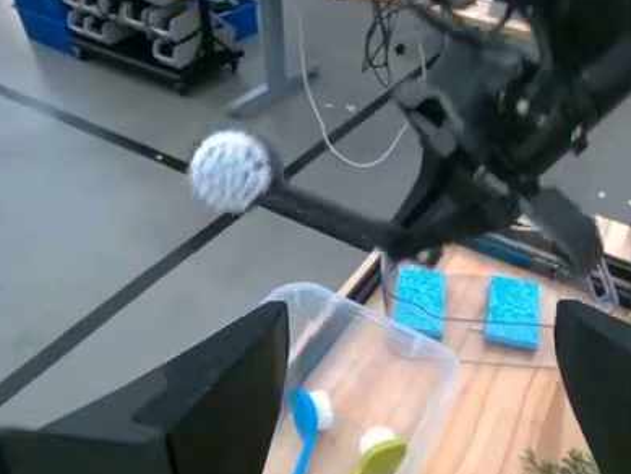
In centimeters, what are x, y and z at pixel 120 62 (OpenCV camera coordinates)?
(-114.0, -103.4, 325.8)

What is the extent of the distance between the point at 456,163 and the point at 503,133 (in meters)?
0.034

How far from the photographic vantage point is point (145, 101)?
292.2 cm

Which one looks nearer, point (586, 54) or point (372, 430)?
point (586, 54)

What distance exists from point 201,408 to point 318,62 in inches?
135.29

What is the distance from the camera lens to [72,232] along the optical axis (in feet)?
6.884

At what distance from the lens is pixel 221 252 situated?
198.8 centimetres

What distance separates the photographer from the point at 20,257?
2.002 meters

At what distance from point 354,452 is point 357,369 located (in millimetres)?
99

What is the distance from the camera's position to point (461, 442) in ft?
1.719

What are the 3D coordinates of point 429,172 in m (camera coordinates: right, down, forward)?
(0.072, -0.041, 0.327)

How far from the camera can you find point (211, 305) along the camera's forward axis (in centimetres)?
178.7

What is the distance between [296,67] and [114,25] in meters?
1.011

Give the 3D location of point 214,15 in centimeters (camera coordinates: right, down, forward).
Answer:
(-55.9, -125.2, 304.6)

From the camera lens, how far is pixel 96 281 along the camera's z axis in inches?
74.48

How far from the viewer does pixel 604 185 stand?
2.299 metres

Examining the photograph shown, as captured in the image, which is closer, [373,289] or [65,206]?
[373,289]

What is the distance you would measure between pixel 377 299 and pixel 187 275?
4.370ft

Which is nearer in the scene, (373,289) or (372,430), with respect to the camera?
(372,430)

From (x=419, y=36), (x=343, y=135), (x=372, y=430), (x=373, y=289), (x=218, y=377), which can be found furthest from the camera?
(x=419, y=36)

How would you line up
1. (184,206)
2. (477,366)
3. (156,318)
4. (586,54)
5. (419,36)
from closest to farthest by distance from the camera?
(586,54), (477,366), (156,318), (184,206), (419,36)

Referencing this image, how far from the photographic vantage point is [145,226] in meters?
2.114

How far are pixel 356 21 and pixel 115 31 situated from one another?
1.624 metres
